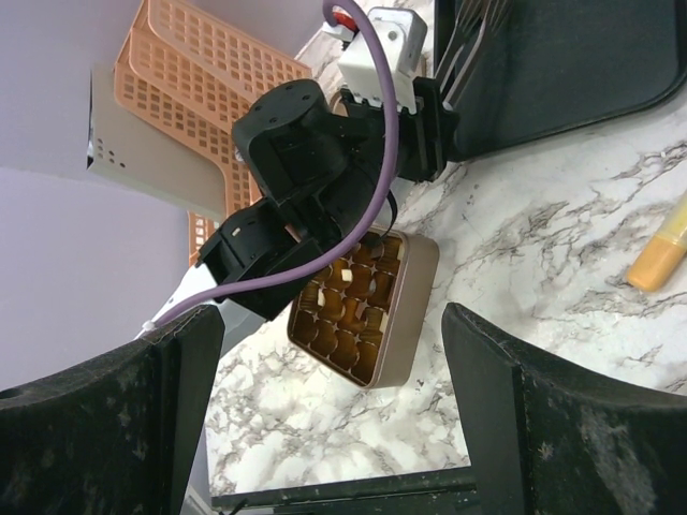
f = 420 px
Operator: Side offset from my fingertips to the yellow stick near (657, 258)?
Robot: Right 9.6 inches
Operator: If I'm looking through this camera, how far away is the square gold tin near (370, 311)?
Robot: About 20.0 inches
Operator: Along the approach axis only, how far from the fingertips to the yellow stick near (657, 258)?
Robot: About 4.9 inches
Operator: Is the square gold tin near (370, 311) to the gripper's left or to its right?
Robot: Right
